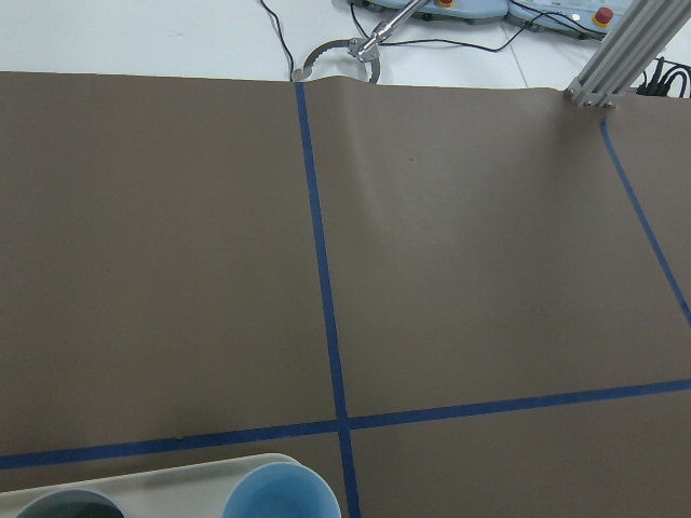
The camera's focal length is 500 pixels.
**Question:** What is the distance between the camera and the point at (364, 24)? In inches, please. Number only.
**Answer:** 33.0

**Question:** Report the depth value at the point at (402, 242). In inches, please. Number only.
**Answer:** 20.7

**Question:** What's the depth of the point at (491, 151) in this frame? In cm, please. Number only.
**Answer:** 60.9

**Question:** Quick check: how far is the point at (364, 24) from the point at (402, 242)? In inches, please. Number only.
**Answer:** 19.3

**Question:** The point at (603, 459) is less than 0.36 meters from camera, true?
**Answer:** No

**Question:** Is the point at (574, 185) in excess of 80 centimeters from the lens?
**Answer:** No

